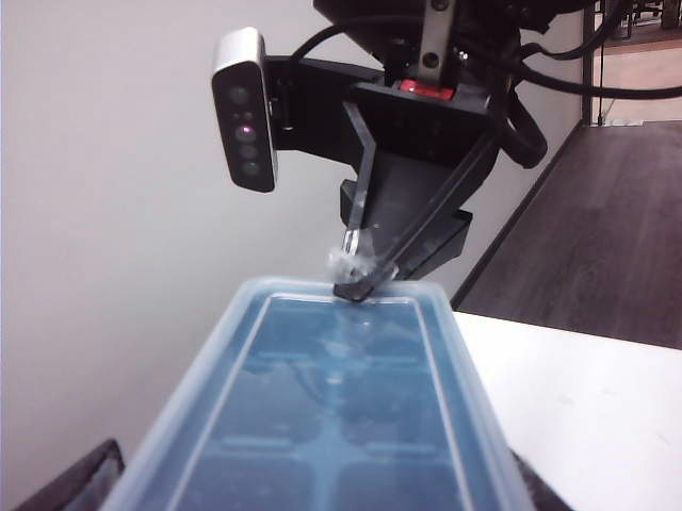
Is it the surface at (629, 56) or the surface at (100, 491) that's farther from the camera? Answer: the surface at (629, 56)
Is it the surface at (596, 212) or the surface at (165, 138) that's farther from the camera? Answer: the surface at (596, 212)
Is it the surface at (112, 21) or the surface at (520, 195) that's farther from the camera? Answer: the surface at (520, 195)
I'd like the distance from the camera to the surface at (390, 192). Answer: roughly 17.5cm
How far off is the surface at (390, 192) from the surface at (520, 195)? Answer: roughly 231.8cm
